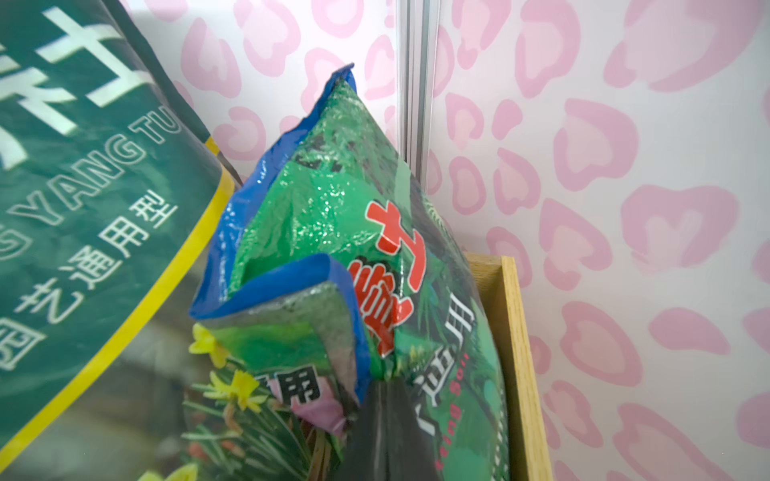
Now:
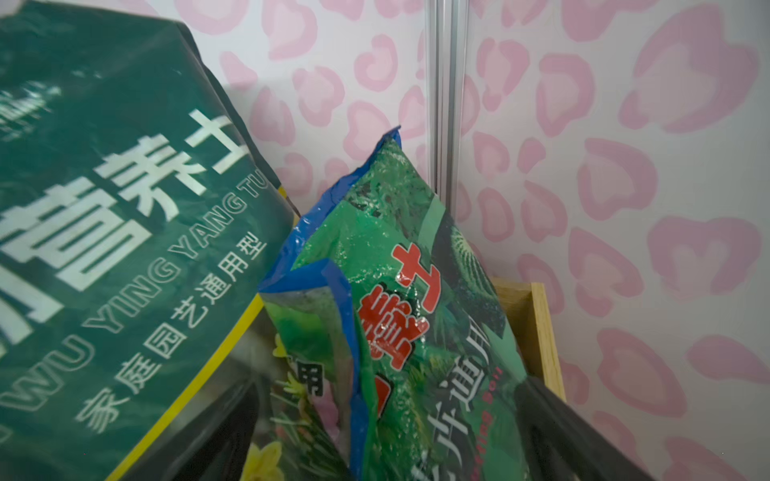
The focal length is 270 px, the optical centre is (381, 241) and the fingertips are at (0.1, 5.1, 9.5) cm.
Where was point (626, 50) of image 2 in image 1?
out of view
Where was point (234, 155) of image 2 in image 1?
[125, 82]
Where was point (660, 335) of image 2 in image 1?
[625, 307]
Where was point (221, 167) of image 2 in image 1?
[101, 97]
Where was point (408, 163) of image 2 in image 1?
[367, 111]
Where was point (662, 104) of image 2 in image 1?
[651, 58]
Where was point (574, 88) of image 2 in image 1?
[557, 40]
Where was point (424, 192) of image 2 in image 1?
[390, 148]
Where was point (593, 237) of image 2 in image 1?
[566, 208]
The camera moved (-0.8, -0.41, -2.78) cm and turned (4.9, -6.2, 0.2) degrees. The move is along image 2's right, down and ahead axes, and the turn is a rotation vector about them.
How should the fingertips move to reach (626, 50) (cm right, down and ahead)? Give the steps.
Match in image 1: out of view, so can't triangulate
Estimated depth ≈ 18.8 cm
Right of the camera ≈ 17.1 cm
Down from the camera ≈ -12.5 cm
Offset = (right, down, depth) − fingertips = (17.1, -12.5, 18.8) − (0.1, 5.1, 9.5) = (17.0, -17.6, 9.3) cm
Between the fingers? no
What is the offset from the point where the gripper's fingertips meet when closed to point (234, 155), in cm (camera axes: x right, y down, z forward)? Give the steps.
Match in image 1: (125, 82)
Lens distortion: small
Without the rotation = (125, 82) rotated by (-4.9, 6.2, -0.2) degrees = (184, 124)
Parallax in x = 184 − 234 = -50 px
Pixels from centre = 184 − 381 = -197 px
Depth = (focal length × move right − pixels from centre × move ahead) ÷ parallax = (270 × (-0.8) − (-197) × (-2.78)) ÷ (-50) = (-216 − 547.66) ÷ (-50) = -763.66 ÷ (-50) = 15.3 cm
Right of the camera ≈ -8.4 cm
Down from the camera ≈ -4.6 cm
Offset = (right, down, depth) − fingertips = (-8.4, -4.6, 15.3) − (0.1, 5.1, 9.5) = (-8.5, -9.7, 5.8) cm
Between the fingers? no
